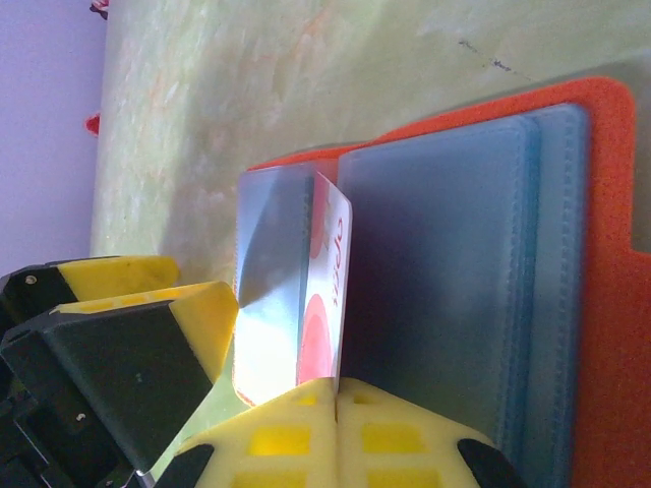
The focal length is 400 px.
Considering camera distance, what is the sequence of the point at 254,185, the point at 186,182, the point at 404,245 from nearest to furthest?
the point at 404,245 < the point at 254,185 < the point at 186,182

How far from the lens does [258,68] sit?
0.185m

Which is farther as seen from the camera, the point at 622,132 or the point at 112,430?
the point at 112,430

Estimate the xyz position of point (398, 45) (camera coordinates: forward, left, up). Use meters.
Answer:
(0.118, -0.021, 0.060)

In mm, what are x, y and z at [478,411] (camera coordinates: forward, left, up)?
(83, -32, -35)

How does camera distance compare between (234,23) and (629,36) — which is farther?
(234,23)

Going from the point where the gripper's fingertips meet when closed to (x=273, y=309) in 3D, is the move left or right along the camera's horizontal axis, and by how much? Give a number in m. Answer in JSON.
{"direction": "left", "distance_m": 0.022}

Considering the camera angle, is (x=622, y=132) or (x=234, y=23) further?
(x=234, y=23)

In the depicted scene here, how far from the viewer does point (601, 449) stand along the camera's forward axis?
0.224ft

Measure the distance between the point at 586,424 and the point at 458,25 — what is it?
0.096m

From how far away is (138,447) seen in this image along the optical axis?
129 mm

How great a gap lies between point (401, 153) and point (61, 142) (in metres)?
0.629

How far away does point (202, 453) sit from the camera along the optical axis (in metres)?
0.062

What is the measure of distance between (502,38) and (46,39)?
673 mm

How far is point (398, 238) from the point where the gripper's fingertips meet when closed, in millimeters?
42

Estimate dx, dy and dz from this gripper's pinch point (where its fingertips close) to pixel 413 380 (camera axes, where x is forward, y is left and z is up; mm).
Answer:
(4, -19, 3)

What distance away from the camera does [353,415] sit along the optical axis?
7.3 centimetres

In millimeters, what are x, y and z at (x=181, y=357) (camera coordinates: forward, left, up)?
(136, 51, -39)

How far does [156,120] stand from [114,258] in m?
0.131

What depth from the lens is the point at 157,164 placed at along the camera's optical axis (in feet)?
0.994

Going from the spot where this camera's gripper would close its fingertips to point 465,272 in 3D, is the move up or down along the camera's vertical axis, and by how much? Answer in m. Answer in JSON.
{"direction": "up", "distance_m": 0.030}

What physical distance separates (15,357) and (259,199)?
0.091m

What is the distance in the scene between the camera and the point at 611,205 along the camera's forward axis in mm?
68

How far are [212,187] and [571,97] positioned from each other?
18.1cm

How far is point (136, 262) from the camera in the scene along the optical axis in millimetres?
237

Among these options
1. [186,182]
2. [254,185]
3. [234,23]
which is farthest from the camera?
[186,182]

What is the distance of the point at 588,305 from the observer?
7.0 centimetres
